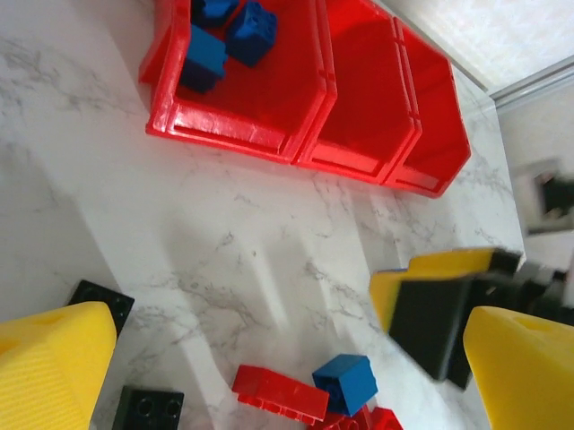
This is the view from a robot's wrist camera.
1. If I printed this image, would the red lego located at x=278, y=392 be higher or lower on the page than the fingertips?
In the image, the red lego located at x=278, y=392 appears lower than the fingertips.
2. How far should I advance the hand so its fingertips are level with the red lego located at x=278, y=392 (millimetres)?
76 millimetres more.
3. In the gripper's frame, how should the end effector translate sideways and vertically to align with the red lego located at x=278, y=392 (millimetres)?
You'd move 7 millimetres to the left and 148 millimetres down.
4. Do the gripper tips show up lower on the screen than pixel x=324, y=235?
Yes.
